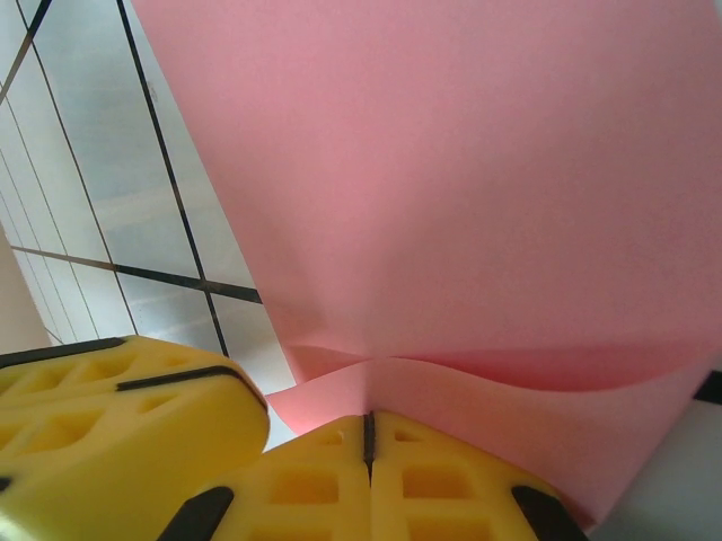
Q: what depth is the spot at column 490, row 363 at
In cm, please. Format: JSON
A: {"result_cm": 6.7}
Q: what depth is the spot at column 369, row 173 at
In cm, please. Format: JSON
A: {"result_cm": 7.2}
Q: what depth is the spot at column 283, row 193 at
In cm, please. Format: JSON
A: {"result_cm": 9.1}
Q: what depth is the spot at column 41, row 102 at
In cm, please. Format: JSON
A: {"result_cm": 20.3}
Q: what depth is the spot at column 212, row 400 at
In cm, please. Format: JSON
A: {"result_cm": 7.8}
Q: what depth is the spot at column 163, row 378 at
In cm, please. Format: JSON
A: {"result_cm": 8.4}
